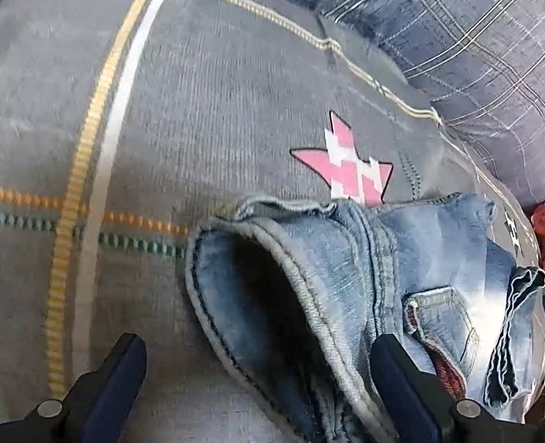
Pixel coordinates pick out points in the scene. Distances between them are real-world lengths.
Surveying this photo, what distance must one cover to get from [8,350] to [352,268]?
12.5 centimetres

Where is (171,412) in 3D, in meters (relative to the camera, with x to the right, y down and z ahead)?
(-0.037, 0.071, 0.111)

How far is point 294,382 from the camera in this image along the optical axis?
0.12m

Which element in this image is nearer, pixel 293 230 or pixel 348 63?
pixel 293 230

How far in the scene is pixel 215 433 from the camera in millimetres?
117

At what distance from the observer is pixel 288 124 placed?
0.666 feet

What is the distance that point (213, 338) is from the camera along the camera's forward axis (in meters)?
0.12

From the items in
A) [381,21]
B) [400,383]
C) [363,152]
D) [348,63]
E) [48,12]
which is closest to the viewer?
[400,383]

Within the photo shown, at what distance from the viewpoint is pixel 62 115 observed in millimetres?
127

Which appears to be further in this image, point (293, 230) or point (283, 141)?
point (283, 141)

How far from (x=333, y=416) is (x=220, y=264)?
0.226ft

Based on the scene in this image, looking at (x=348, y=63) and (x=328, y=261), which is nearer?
(x=328, y=261)

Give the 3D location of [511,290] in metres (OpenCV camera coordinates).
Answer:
(0.259, 0.068, 0.305)

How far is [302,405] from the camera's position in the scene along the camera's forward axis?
0.11 metres

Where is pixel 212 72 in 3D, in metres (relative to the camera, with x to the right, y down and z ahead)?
(-0.033, -0.085, 0.184)

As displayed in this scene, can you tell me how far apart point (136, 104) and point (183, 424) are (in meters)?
0.14

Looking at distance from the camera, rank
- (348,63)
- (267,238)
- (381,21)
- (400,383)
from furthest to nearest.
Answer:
(381,21) → (348,63) → (267,238) → (400,383)

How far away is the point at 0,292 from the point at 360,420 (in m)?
0.13

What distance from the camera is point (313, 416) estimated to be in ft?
0.36

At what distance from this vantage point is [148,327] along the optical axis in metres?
0.12

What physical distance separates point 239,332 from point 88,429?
7.0cm

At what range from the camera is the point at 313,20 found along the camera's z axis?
0.943 ft

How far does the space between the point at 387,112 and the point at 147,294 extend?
262mm
